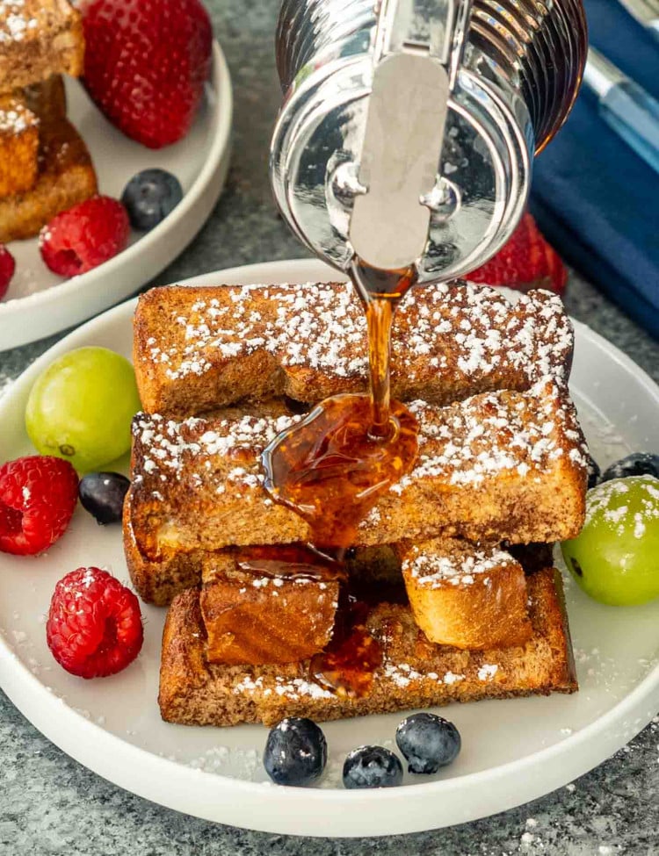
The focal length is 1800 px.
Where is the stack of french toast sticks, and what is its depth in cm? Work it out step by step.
Pixel: (405, 550)
Endpoints: (127, 494), (581, 508)
Size in the image = √((581 − 127)² + (508 − 494)²) = 454 px
Physical size ≈ 9.7 cm
Depth = focal length × physical size ÷ size in the image = 1800 × 9.7 ÷ 454 = 38.5 cm
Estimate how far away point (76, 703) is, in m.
0.383
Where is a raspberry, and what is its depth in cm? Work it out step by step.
Pixel: (93, 624)
Endpoints: (83, 568), (104, 677)
Size in the image = √((104 − 83)² + (677 − 568)²) = 111 px
Physical size ≈ 2.4 cm
Depth = focal length × physical size ÷ size in the image = 1800 × 2.4 ÷ 111 = 38.9 cm
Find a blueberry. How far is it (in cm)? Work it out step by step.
Pixel: (295, 752)
Endpoints: (286, 784), (304, 719)
Size in the image = √((304 − 286)² + (784 − 719)²) = 67 px
Physical size ≈ 1.4 cm
Depth = focal length × physical size ÷ size in the image = 1800 × 1.4 ÷ 67 = 37.6 cm
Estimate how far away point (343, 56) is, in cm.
32.5
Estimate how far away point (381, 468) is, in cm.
38.2
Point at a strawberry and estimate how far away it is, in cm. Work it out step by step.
Pixel: (524, 262)
Endpoints: (465, 276), (560, 257)
Size in the image = √((560 − 465)² + (276 − 257)²) = 97 px
Physical size ≈ 2.6 cm
Depth = focal length × physical size ÷ size in the image = 1800 × 2.6 ÷ 97 = 48.2 cm
